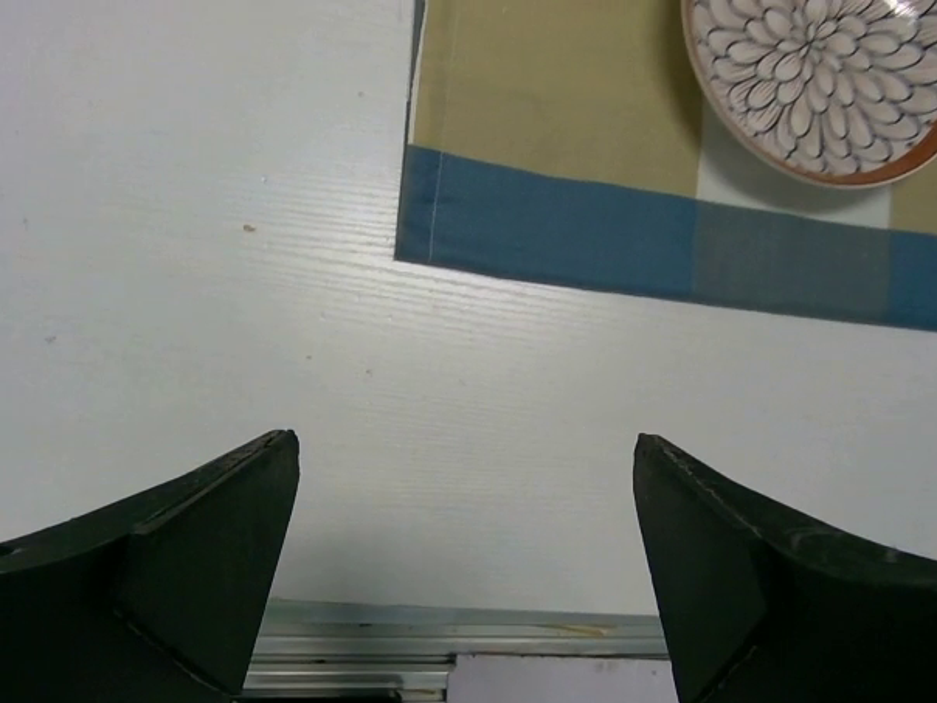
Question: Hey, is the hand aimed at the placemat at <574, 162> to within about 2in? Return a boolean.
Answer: false

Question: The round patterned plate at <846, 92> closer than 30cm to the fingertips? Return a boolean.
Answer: false

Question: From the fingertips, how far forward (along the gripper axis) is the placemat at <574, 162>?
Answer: about 25.4cm

